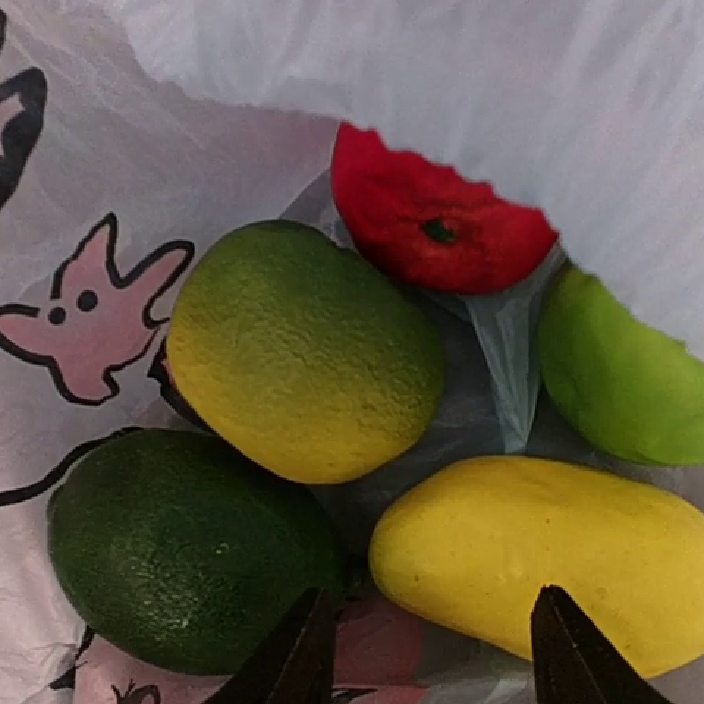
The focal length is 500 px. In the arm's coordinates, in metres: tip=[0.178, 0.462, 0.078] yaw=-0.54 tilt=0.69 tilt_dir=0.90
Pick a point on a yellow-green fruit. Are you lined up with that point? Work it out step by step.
Yellow-green fruit: at (465, 550)
Where the gripper would land if lowered straight down: (424, 594)
Error right in the picture: about 0.009 m
Error up in the picture: about 0.011 m
Picture right, in the arm's axes = (cos(yaw), sin(yaw)) = (cos(-0.54), sin(-0.54)) = (0.858, -0.514)
Picture up, in the arm's axes = (-sin(yaw), cos(yaw)) = (0.514, 0.858)
Move = error right * picture right + error up * picture up = 0.009 * (0.858, -0.514) + 0.011 * (0.514, 0.858) = (0.013, 0.005) m
Goal = tip + move = (0.178, 0.462) + (0.013, 0.005) = (0.191, 0.467) m
Length of the move = sqrt(0.013^2 + 0.005^2) = 0.014 m
Lined up (within 0.02 m)? 0.014 < 0.02, so yes
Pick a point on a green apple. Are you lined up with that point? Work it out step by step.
Green apple: at (641, 399)
Where the gripper would land if lowered straight down: (424, 594)
Error right in the picture: about 0.055 m
Error up in the picture: about 0.047 m
Picture right, in the arm's axes = (cos(yaw), sin(yaw)) = (cos(-0.54), sin(-0.54)) = (0.858, -0.514)
Picture up, in the arm's axes = (-sin(yaw), cos(yaw)) = (0.514, 0.858)
Move = error right * picture right + error up * picture up = 0.055 * (0.858, -0.514) + 0.047 * (0.514, 0.858) = (0.071, 0.012) m
Goal = tip + move = (0.178, 0.462) + (0.071, 0.012) = (0.249, 0.474) m
Length of the move = sqrt(0.071^2 + 0.012^2) = 0.072 m
Lined up (within 0.02 m)? 0.072 >= 0.02, so no
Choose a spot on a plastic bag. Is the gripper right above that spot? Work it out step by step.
Plastic bag: at (100, 189)
Where the gripper would land if lowered straight down: (424, 594)
Error right in the picture: about -0.127 m
Error up in the picture: about 0.136 m
Picture right, in the arm's axes = (cos(yaw), sin(yaw)) = (cos(-0.54), sin(-0.54)) = (0.858, -0.514)
Picture up, in the arm's axes = (-sin(yaw), cos(yaw)) = (0.514, 0.858)
Move = error right * picture right + error up * picture up = -0.127 * (0.858, -0.514) + 0.136 * (0.514, 0.858) = (-0.039, 0.182) m
Goal = tip + move = (0.178, 0.462) + (-0.039, 0.182) = (0.139, 0.644) m
Length of the move = sqrt((-0.039)^2 + 0.182^2) = 0.186 m
Lined up (within 0.02 m)? 0.186 >= 0.02, so no
